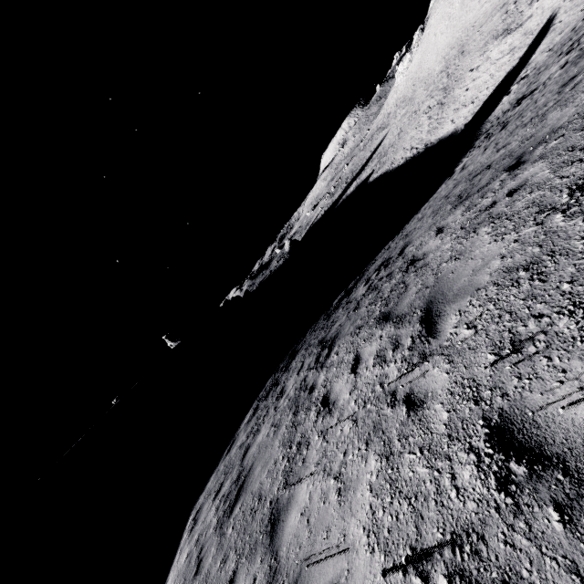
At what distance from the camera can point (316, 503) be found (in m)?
3.96

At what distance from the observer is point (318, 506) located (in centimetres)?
387

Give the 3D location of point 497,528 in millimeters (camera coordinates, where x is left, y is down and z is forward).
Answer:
(-1365, 1571, 1938)

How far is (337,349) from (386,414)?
3764 millimetres

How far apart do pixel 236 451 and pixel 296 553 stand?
21.1 ft

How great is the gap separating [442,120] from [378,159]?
88.9 feet

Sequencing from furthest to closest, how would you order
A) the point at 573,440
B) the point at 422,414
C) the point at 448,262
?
the point at 448,262
the point at 422,414
the point at 573,440

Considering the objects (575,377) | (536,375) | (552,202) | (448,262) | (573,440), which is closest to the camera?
(573,440)

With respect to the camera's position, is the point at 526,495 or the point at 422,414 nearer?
the point at 526,495

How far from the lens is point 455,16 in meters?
51.1

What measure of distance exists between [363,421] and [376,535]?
1541 mm

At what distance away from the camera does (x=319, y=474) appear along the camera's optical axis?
4.34 m

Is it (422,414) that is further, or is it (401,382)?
(401,382)

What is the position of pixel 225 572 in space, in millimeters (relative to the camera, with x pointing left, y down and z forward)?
(1094, 4640, 4828)

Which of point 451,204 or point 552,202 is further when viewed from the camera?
point 451,204

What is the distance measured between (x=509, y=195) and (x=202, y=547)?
30.5 feet

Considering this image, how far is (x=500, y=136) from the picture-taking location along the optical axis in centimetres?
1087

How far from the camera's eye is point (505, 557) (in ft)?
5.95

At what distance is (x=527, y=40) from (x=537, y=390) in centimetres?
3482

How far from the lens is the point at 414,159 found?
3628 centimetres

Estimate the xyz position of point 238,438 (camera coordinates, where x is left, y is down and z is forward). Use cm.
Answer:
(192, 527, 1051)

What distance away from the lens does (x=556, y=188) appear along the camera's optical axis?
3871mm

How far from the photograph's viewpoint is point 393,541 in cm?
253
